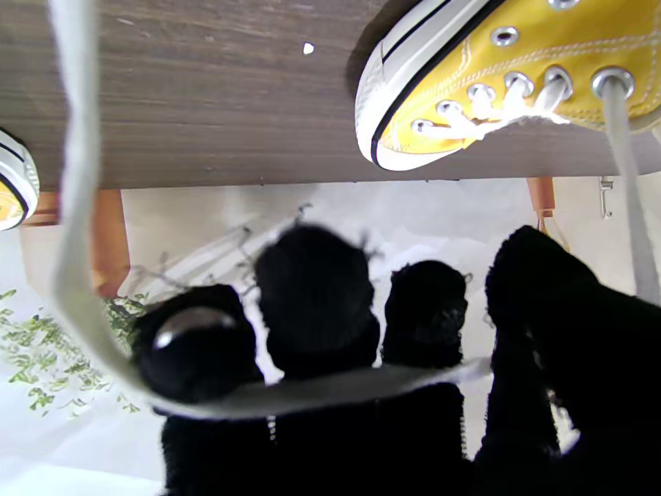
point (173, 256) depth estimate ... 41cm.
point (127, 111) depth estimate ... 20cm.
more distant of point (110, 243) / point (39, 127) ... Point (110, 243).
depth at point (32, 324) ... 36cm.
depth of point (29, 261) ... 36cm.
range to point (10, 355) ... 35cm.
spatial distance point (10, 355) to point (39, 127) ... 25cm.
